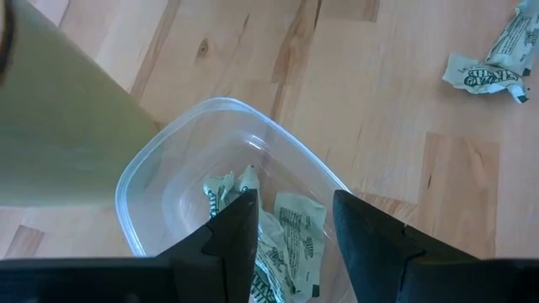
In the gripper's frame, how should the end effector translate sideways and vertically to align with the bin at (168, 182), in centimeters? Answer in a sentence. It's 8.2cm left and 2.7cm down in the gripper's frame.
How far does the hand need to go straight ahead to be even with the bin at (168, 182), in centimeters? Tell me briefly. Approx. 7.4cm.
